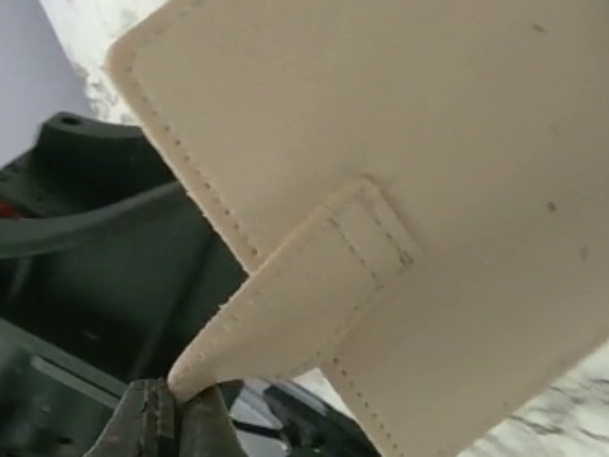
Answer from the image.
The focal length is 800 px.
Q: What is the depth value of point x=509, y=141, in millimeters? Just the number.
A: 152
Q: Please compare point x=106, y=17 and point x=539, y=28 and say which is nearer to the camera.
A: point x=539, y=28
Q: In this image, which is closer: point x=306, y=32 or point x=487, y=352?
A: point x=306, y=32
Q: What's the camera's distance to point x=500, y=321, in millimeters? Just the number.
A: 160
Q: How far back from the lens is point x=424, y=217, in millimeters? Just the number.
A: 150
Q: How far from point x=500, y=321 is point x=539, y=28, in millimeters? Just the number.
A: 54
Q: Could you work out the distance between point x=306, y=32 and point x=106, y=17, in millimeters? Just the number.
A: 381
